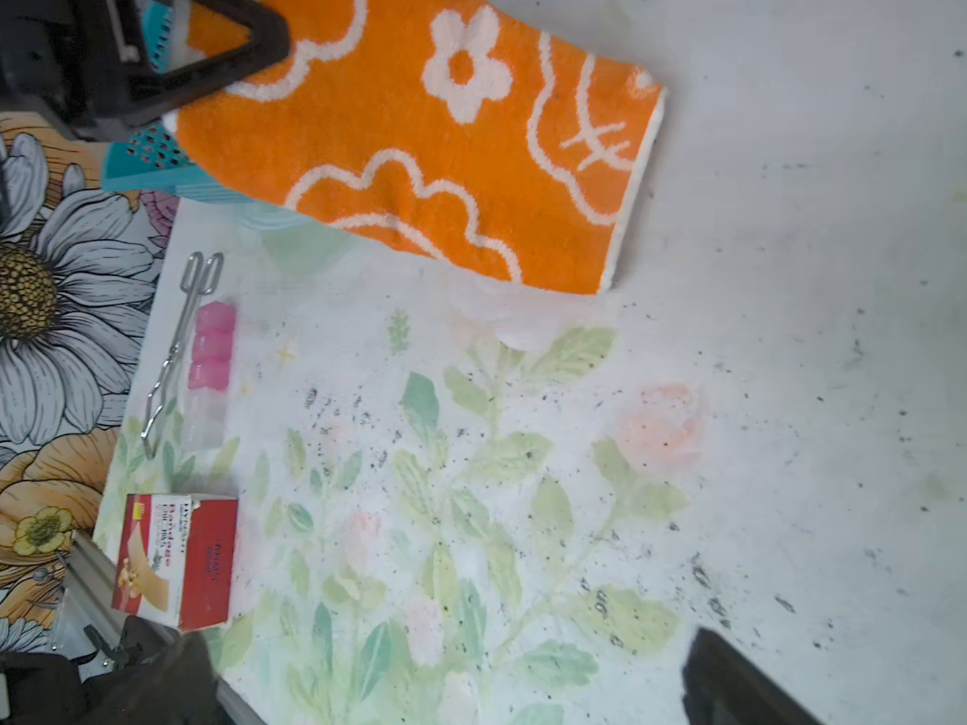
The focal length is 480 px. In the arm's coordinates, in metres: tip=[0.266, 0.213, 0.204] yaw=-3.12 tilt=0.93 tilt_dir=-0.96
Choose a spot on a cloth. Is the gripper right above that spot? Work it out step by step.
Cloth: at (434, 128)
Spot straight below the gripper: (663, 571)
Error right in the image ≈ -0.061 m
Error up in the image ≈ 0.199 m
Image right, in the arm's axes = (cos(yaw), sin(yaw)) = (cos(-3.12), sin(-3.12)) = (-1.000, -0.022)
Image up, in the arm's axes = (-sin(yaw), cos(yaw)) = (0.022, -1.000)
Move = error right × image right + error up × image up = -0.061 × (-1.000, -0.022) + 0.199 × (0.022, -1.000) = (0.065, -0.198) m
Target = tip + move = (0.266, 0.213) + (0.065, -0.198) = (0.331, 0.015) m
Length of the move = √(0.065² + (-0.198)²) = 0.208 m
Lined up (within 0.02 m)? 0.208 ≥ 0.02, so no
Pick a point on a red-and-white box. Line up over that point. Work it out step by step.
Red-and-white box: at (171, 587)
Spot straight below the gripper: (663, 571)
Error right in the image ≈ -0.394 m
Error up in the image ≈ -0.029 m
Image right, in the arm's axes = (cos(yaw), sin(yaw)) = (cos(-3.12), sin(-3.12)) = (-1.000, -0.022)
Image up, in the arm's axes = (-sin(yaw), cos(yaw)) = (0.022, -1.000)
Move = error right × image right + error up × image up = -0.394 × (-1.000, -0.022) + (-0.029) × (0.022, -1.000) = (0.393, 0.038) m
Target = tip + move = (0.266, 0.213) + (0.393, 0.038) = (0.659, 0.251) m
Length of the move = √(0.393² + 0.038²) = 0.395 m
Lined up to begin with (within 0.02 m)? 0.395 ≥ 0.02, so no
